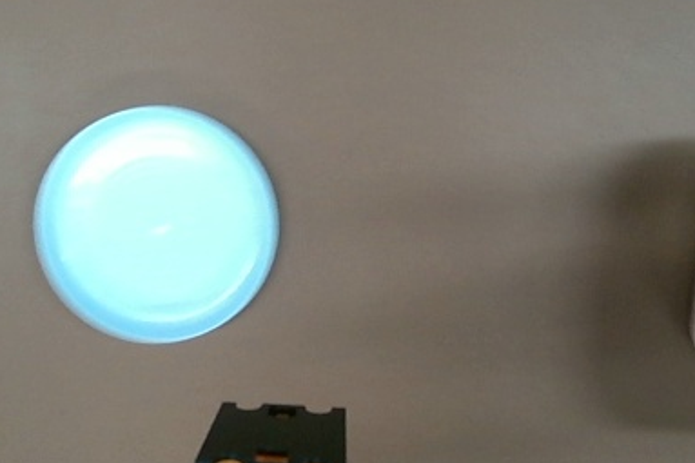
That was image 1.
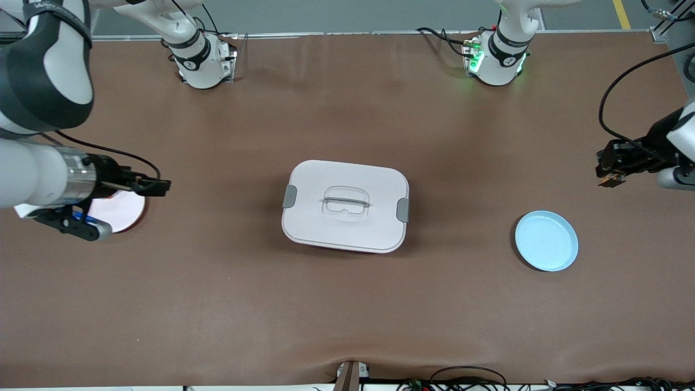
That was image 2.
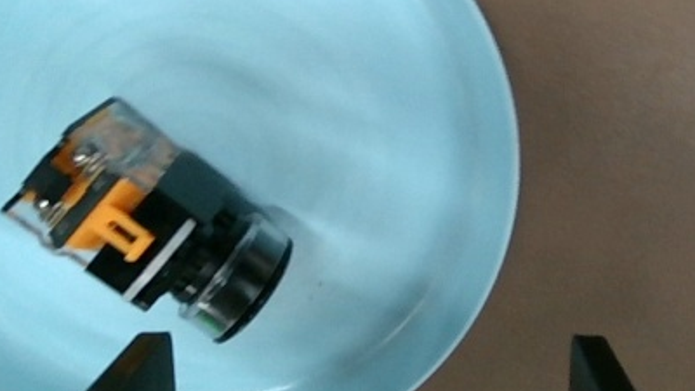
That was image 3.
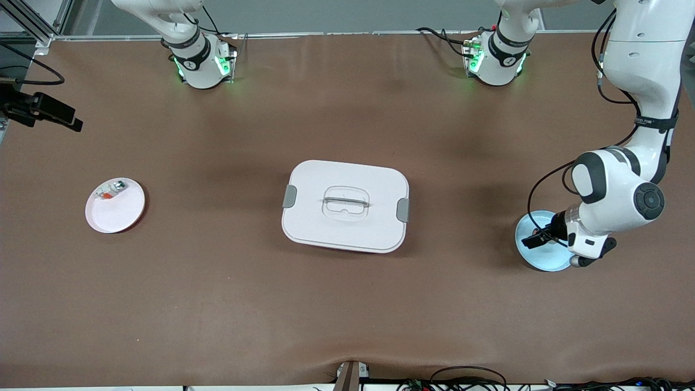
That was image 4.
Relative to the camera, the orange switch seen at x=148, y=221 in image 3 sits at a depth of 17 cm.
